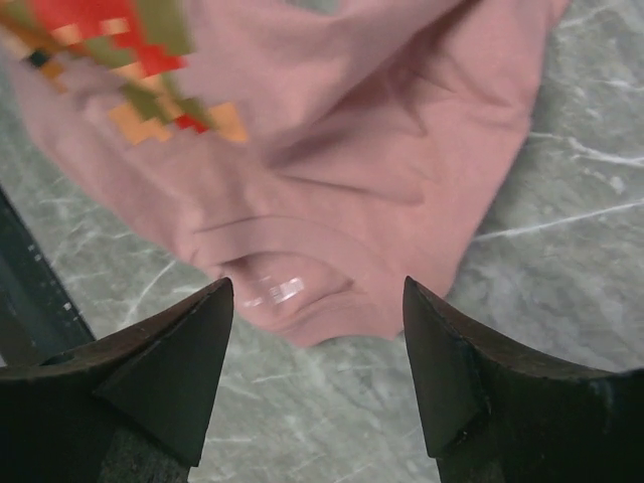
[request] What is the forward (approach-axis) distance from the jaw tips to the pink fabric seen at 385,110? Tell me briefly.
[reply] The pink fabric seen at 385,110: 4.6 inches.
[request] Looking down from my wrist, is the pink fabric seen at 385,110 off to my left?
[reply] nope
